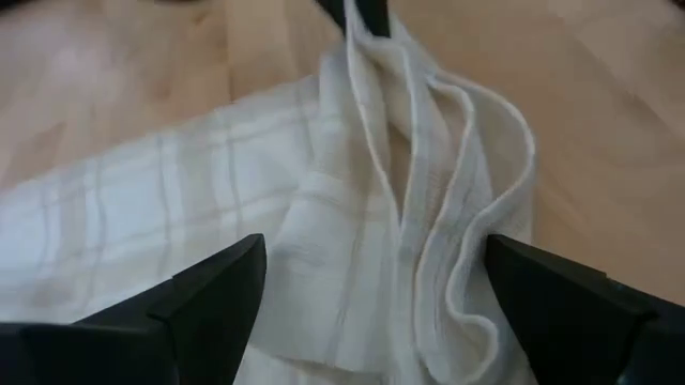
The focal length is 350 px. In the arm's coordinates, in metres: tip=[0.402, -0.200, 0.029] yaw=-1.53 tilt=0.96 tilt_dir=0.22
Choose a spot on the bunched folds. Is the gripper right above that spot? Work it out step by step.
Bunched folds: at (429, 214)
Where the gripper would land: (386, 276)
Gap right in the picture ≈ 0.019 m
Gap up in the picture ≈ 0.017 m
Picture right, in the arm's axes = (cos(yaw), sin(yaw)) = (cos(-1.53), sin(-1.53)) = (0.041, -0.999)
Picture up, in the arm's axes = (-sin(yaw), cos(yaw)) = (0.999, 0.041)
Move = gap right * picture right + gap up * picture up = 0.019 * (0.041, -0.999) + 0.017 * (0.999, 0.041) = (0.018, -0.018) m
Goal = tip + move = (0.402, -0.200) + (0.018, -0.018) = (0.420, -0.218) m
Length of the move = sqrt(0.018^2 + (-0.018)^2) = 0.025 m
Lined up (within 0.02 m)? 0.025 >= 0.02, so no
